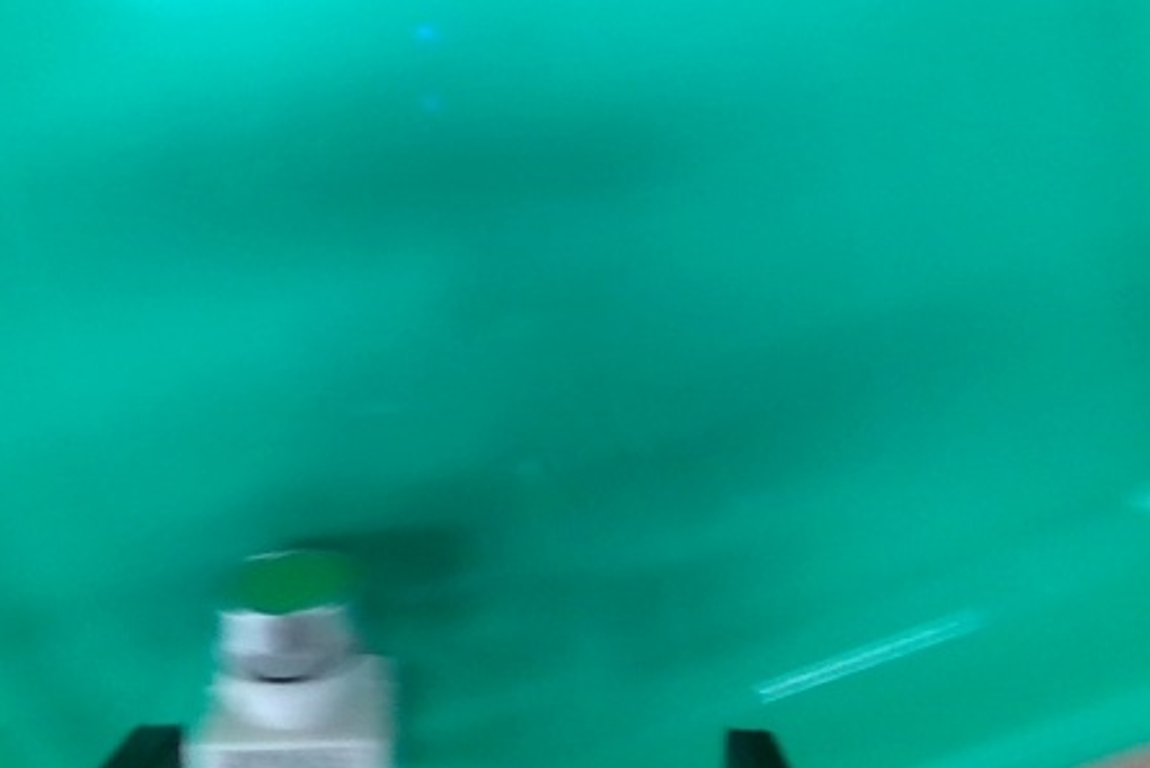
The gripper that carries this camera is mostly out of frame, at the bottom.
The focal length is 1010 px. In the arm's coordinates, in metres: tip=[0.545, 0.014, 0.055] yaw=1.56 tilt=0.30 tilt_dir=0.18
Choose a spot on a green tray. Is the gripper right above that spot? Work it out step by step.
Green tray: at (714, 208)
Going straight down, the gripper lands at: (455, 563)
Gap right in the picture ~ 0.055 m
Gap up in the picture ~ 0.077 m
Picture right, in the arm's axes = (cos(yaw), sin(yaw)) = (cos(1.56), sin(1.56)) = (0.011, 1.000)
Picture up, in the arm's axes = (-sin(yaw), cos(yaw)) = (-1.000, 0.011)
Move = gap right * picture right + gap up * picture up = 0.055 * (0.011, 1.000) + 0.077 * (-1.000, 0.011) = (-0.076, 0.056) m
Target = tip + move = (0.545, 0.014) + (-0.076, 0.056) = (0.469, 0.070) m
Distance to move = sqrt((-0.076)**2 + 0.056**2) = 0.094 m
Lined up (within 0.02 m)? 0.094 >= 0.02, so no
